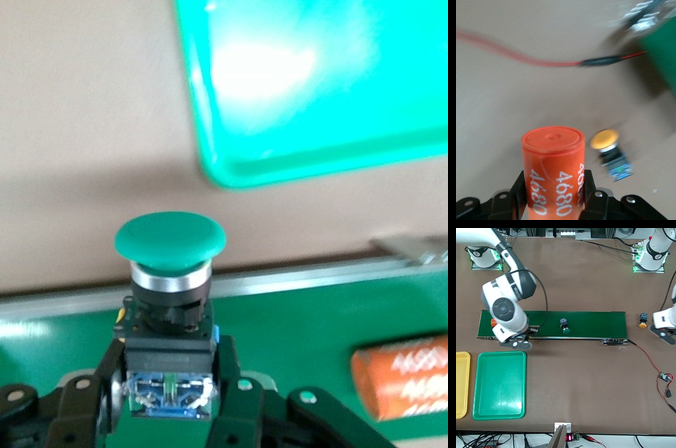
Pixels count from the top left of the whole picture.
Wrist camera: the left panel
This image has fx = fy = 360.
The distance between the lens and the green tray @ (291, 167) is 28.7 centimetres.
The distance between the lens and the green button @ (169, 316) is 12.7 centimetres.
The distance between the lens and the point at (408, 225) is 32.7 centimetres.
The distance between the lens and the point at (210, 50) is 27.4 centimetres.
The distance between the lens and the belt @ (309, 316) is 26.4 centimetres.
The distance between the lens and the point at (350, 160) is 28.7 centimetres.
